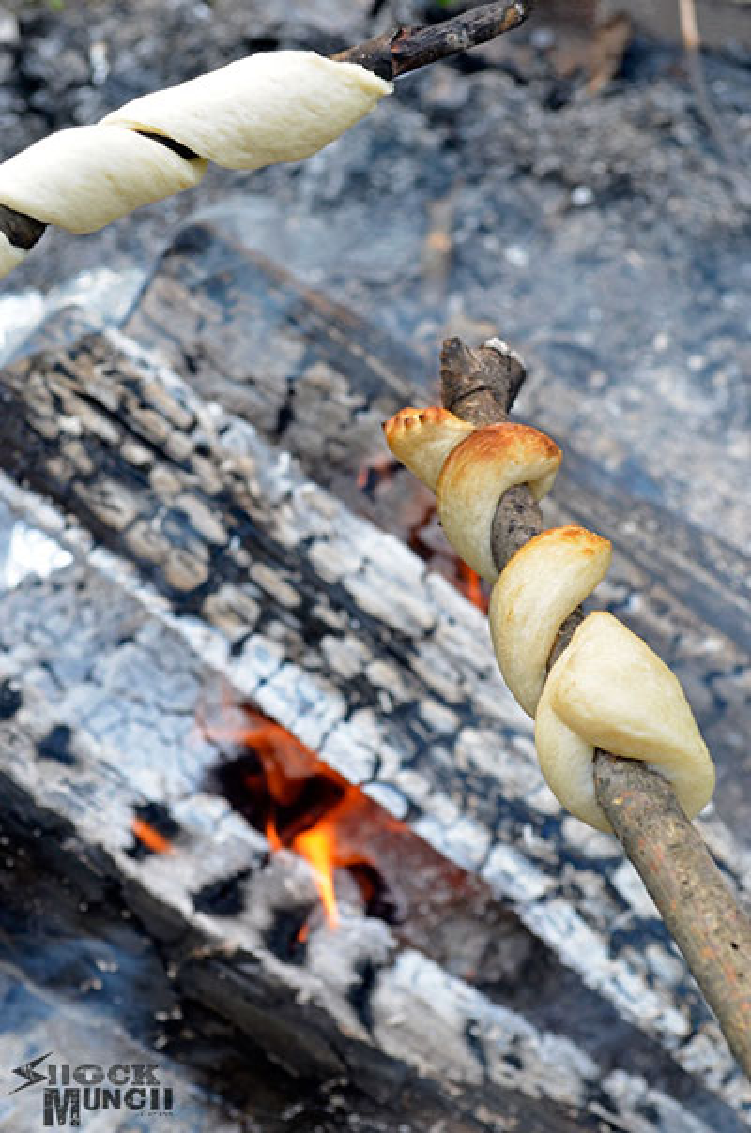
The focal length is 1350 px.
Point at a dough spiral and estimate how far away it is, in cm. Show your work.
Location: (536, 610)
Edge pixels: (434, 407), (689, 816)
Size in the image = √((689 − 434)² + (816 − 407)²) = 482 px
Real size ≈ 15.0 cm
Depth = focal length × real size / size in the image = 1350 × 15.0 / 482 = 42.0 cm
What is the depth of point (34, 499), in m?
0.618
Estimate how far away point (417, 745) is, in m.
0.605
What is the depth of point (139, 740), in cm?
59.3
